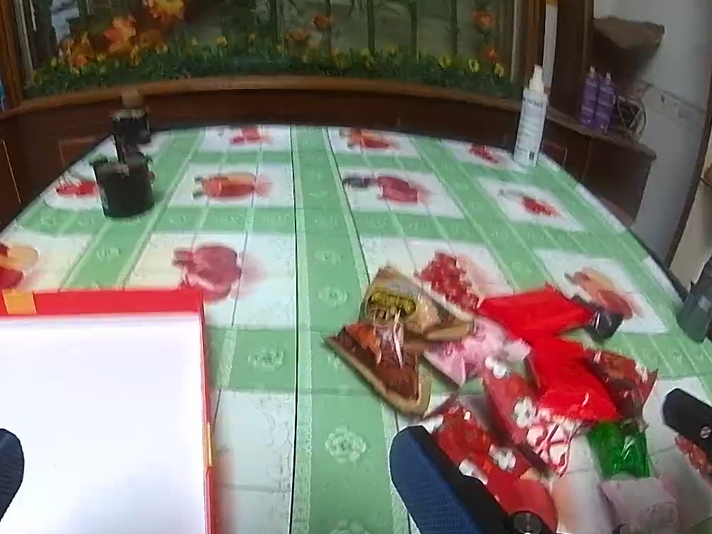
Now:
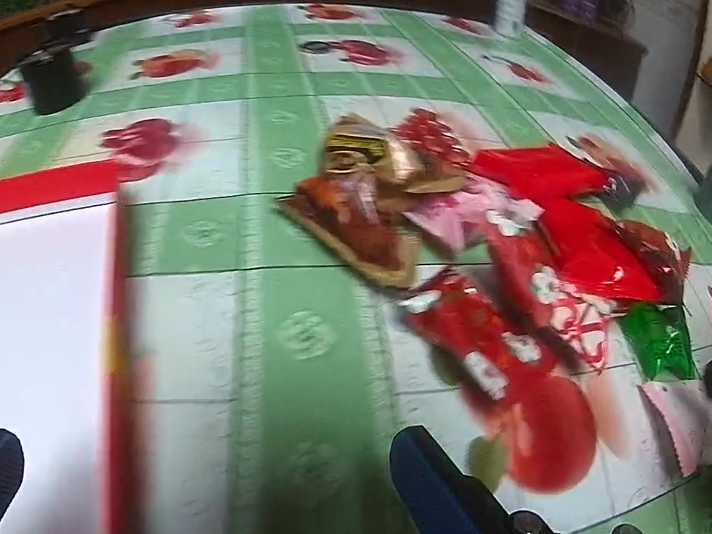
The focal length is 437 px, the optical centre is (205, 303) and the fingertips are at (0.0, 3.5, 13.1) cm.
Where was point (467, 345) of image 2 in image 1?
[461, 455]
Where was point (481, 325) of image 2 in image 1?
[473, 441]
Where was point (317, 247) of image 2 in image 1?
[355, 377]
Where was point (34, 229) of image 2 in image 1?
[126, 335]
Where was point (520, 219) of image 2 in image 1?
[511, 359]
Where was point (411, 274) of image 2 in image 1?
[424, 402]
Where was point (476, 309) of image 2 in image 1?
[470, 430]
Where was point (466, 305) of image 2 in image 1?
[463, 427]
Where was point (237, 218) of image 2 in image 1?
[293, 348]
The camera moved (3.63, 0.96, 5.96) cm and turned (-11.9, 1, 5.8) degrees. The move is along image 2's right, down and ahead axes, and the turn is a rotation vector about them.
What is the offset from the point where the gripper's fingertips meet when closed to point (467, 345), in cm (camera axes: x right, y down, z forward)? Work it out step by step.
Match in image 1: (461, 455)
Lens distortion: too large to triangulate
Depth by eye ~ 14.7 cm
Right of the camera ~ 10.1 cm
Down from the camera ~ 1.6 cm
Offset = (right, down, depth) - fingertips = (10.1, 1.6, 14.7) - (0.0, 3.5, 13.1) = (10.1, -1.9, 1.6) cm
Is that point where the fingertips would close? no
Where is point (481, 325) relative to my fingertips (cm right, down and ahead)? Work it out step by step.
Match in image 1: (473, 441)
Lens distortion: too large to triangulate
Depth by eye ~ 15.0 cm
Right of the camera ~ 11.1 cm
Down from the camera ~ 0.9 cm
Offset = (right, down, depth) - fingertips = (11.1, 0.9, 15.0) - (0.0, 3.5, 13.1) = (11.1, -2.6, 1.9) cm
Is that point where the fingertips would close? no
